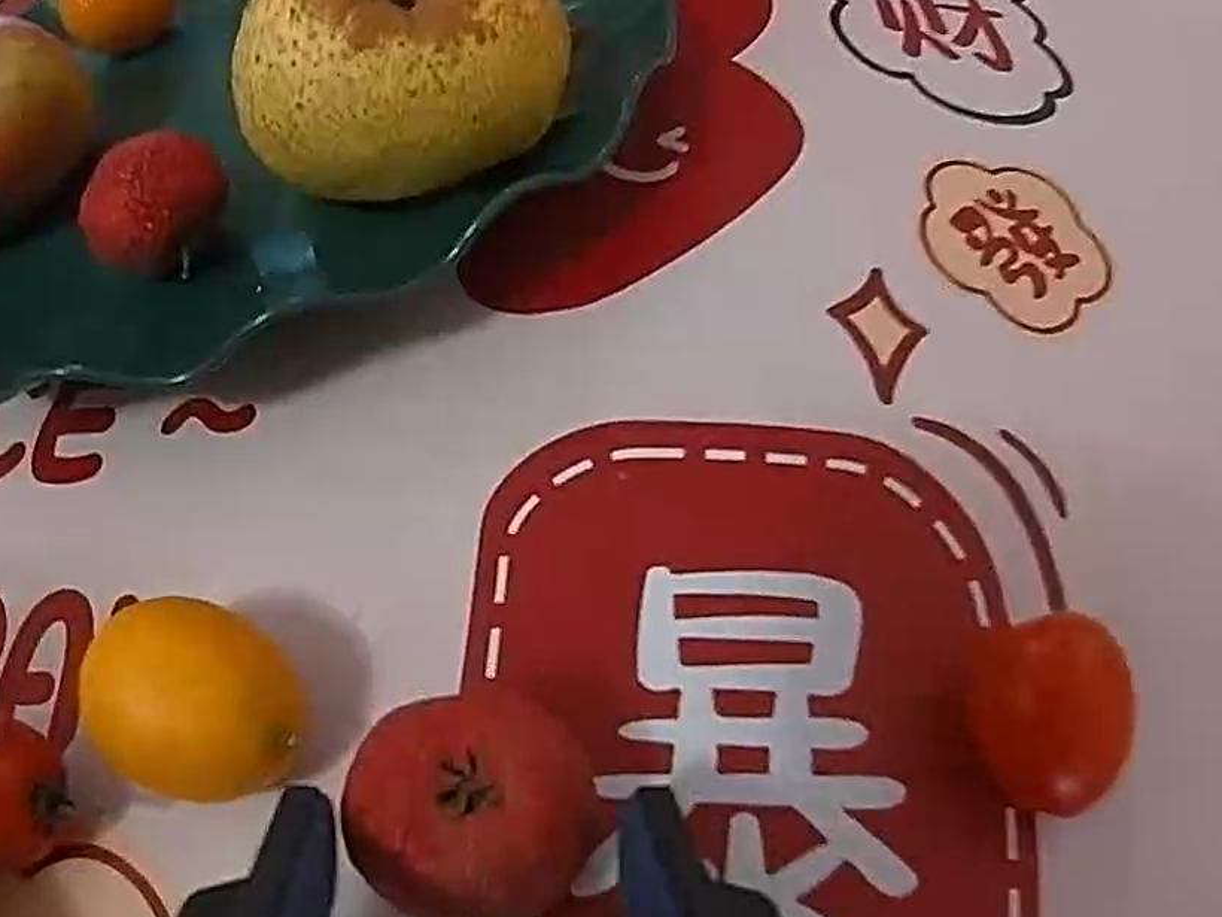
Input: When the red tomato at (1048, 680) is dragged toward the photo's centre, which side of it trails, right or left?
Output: right
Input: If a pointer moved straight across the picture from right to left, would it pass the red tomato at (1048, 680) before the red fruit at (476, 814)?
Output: yes
